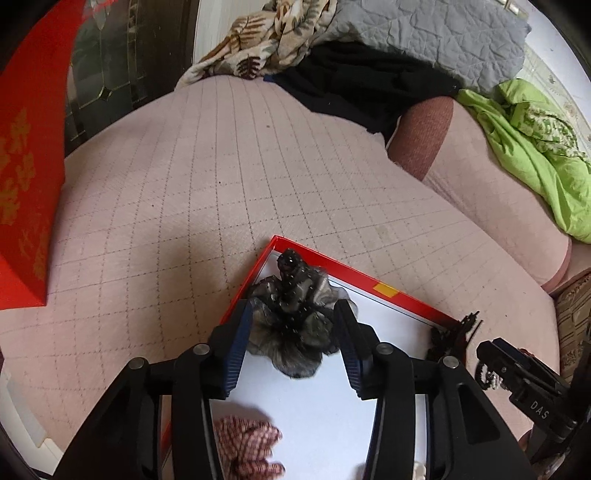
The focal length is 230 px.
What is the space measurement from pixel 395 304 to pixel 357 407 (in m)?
0.118

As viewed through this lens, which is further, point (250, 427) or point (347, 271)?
point (347, 271)

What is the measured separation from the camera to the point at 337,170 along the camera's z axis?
348mm

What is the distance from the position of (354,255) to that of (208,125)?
0.328m

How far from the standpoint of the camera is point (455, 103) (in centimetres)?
37.2

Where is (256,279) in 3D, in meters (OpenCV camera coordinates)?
(-0.035, 0.030, 0.206)

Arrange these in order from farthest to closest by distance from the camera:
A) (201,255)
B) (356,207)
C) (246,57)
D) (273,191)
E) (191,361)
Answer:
(246,57), (356,207), (273,191), (201,255), (191,361)

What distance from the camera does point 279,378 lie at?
0.162 meters

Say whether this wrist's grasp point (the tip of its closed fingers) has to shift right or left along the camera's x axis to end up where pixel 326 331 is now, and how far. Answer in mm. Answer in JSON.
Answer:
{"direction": "right", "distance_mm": 23}

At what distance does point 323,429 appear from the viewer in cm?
14.3

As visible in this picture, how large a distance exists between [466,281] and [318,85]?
1.708 ft

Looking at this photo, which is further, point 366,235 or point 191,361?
point 366,235

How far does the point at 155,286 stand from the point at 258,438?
15.7 centimetres

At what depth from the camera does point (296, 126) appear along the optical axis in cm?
38.7

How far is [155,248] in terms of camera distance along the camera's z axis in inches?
8.01

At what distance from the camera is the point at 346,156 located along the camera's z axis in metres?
0.377

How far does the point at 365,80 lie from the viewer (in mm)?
397

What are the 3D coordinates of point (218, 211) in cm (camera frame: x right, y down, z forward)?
(-8.6, -4.1, 24.8)

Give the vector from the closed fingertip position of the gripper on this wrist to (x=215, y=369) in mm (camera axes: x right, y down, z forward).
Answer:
(-30, 12, -55)

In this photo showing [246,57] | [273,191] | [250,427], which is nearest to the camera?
[250,427]

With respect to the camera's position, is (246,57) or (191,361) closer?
(191,361)

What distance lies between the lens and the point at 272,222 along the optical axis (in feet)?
0.848

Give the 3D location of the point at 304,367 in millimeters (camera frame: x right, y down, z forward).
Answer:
(8, 87, 148)

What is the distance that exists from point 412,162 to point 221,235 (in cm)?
44.3

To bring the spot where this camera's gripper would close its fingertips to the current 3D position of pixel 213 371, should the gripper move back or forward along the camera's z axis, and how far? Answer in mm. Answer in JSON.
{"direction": "back", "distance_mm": 57}

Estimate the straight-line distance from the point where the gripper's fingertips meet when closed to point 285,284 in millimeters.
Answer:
29

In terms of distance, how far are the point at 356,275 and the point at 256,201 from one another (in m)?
0.146
